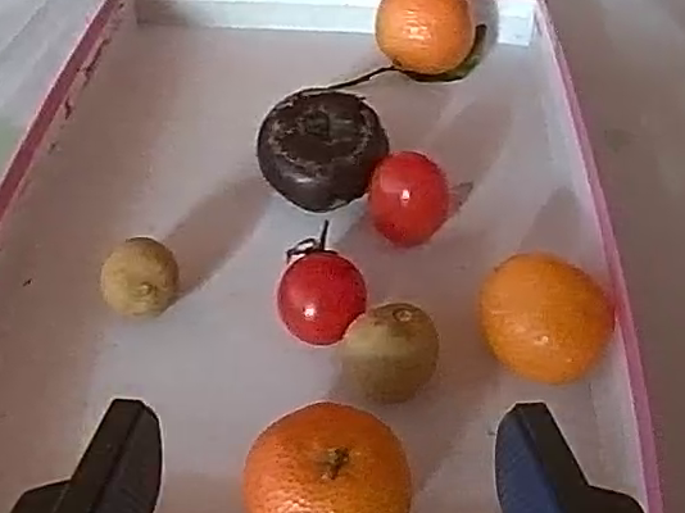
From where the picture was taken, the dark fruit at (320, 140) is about 26 cm away.
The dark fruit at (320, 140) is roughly 4 cm across.
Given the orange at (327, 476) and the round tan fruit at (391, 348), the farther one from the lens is the round tan fruit.
